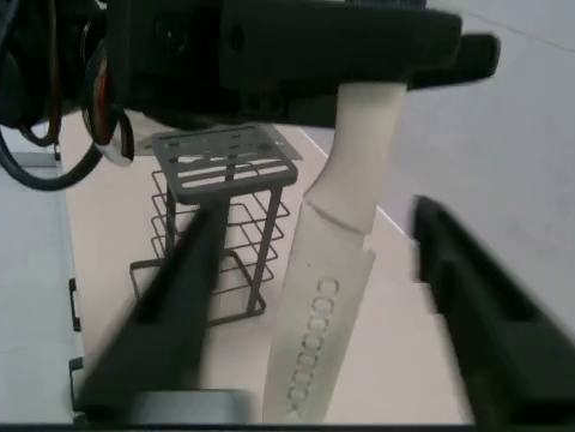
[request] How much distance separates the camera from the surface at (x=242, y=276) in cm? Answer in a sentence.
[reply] From the lens, the surface at (x=242, y=276) is about 52.1cm away.
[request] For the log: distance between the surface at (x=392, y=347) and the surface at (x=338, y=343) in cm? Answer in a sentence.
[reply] In the real scene, the surface at (x=392, y=347) and the surface at (x=338, y=343) are separated by 40.8cm, point to point.
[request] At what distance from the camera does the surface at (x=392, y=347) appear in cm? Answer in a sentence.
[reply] The z-distance from the camera to the surface at (x=392, y=347) is 49.4cm.
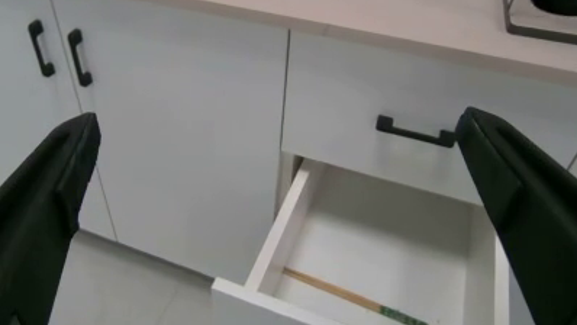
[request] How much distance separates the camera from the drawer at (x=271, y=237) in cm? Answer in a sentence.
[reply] From the lens, the drawer at (x=271, y=237) is about 66.8cm away.
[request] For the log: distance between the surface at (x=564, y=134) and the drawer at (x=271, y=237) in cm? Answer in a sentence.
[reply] In the real scene, the surface at (x=564, y=134) and the drawer at (x=271, y=237) are separated by 38.5cm, point to point.
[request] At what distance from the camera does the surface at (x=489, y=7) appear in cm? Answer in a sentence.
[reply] The z-distance from the camera to the surface at (x=489, y=7) is 62.7cm.
